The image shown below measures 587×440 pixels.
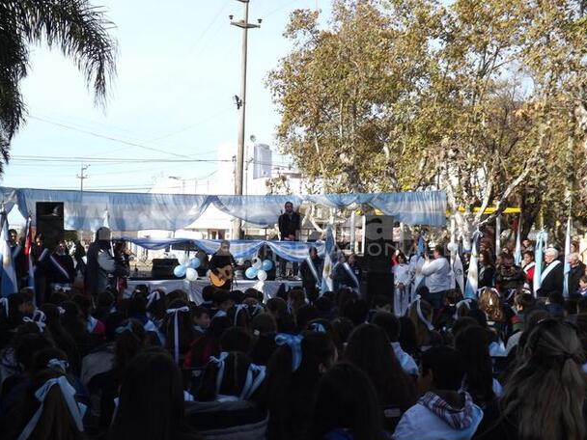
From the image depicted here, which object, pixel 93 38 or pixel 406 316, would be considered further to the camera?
pixel 93 38

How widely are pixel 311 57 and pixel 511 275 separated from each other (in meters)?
19.4

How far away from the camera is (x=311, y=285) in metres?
17.5

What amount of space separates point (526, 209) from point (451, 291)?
3074cm

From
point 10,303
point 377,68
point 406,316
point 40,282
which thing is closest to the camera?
point 406,316

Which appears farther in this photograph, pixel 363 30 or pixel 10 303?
pixel 363 30

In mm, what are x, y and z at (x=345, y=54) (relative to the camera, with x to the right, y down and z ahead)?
(1944, -6238, 32068)

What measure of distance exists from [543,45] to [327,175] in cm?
1434

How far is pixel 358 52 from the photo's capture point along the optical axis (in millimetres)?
31671

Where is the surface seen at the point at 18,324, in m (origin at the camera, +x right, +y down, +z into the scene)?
(-2.67, 1.02, 8.19)

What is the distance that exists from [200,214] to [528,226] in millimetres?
27931

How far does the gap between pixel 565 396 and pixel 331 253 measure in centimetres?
1294

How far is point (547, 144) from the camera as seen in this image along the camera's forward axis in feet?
90.1

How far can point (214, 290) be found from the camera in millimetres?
10198

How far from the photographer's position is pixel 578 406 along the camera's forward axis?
10.8ft

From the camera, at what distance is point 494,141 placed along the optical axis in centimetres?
3155

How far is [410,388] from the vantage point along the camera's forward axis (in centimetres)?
499

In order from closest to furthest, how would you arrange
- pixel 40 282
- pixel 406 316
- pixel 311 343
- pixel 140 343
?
pixel 311 343 → pixel 140 343 → pixel 406 316 → pixel 40 282

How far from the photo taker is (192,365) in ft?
23.1

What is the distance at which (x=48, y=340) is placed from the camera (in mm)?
5614

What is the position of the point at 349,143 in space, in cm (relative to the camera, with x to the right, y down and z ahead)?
(226, -307, 3407)

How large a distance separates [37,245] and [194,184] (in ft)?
206
